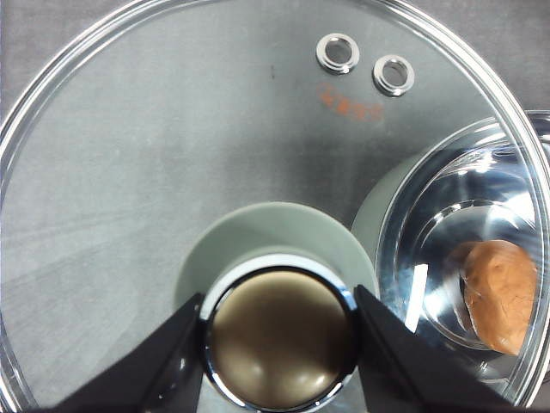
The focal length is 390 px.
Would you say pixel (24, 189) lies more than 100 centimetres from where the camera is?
no

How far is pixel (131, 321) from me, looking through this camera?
approx. 41.0 centimetres

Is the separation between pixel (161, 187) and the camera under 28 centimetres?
no

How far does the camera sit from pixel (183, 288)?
approx. 12.2 centimetres

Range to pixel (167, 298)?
approx. 41.2 centimetres

